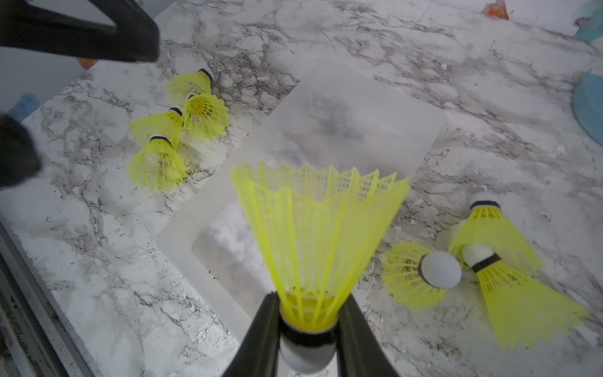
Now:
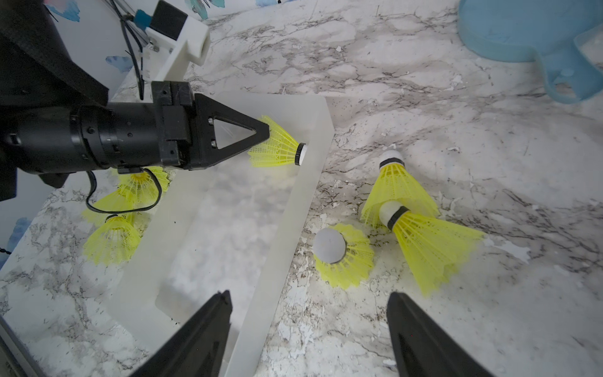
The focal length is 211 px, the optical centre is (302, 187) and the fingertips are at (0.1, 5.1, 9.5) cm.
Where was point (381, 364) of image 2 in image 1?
out of view
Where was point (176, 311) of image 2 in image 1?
[216, 265]
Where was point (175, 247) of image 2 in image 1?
[226, 199]
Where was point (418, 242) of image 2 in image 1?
[515, 296]
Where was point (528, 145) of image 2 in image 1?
out of view
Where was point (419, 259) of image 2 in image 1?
[512, 311]
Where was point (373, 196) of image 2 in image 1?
[467, 233]
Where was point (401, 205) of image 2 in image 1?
[494, 251]
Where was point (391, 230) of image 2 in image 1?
[474, 270]
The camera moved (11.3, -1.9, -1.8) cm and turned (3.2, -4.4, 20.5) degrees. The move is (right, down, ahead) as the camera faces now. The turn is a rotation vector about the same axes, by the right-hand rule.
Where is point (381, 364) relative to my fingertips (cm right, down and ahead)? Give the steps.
In image 1: out of view, so can't triangulate
Estimated depth ≈ 18.3 cm
Right of the camera ≈ 6.8 cm
Down from the camera ≈ 14.4 cm
Offset = (right, down, depth) - fingertips = (6.8, 14.4, 18.3) - (0.1, 5.1, 9.5) = (6.7, 9.3, 8.8) cm
Between the fingers? no
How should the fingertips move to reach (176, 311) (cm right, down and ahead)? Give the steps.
In image 1: (216, 265)
Lens distortion: small
With the camera's turn undone = (216, 265) rotated by (-3.2, 4.4, -20.5) degrees = (267, 299)
Disparity in x = 267 - 176 = 91 px
Pixels from centre = 267 - 302 = -35 px
Depth = (focal length · move right - pixels from centre · move ahead) / disparity = (211 · 11.3 - (-35) · (-1.8)) / 91 = (2384.3 - 63) / 91 = 2321.3 / 91 = 25.5 cm
Right of the camera ≈ -15.3 cm
Down from the camera ≈ 14.0 cm
Offset = (right, down, depth) - fingertips = (-15.3, 14.0, 25.5) - (0.1, 5.1, 9.5) = (-15.4, 8.9, 16.0) cm
Between the fingers? no
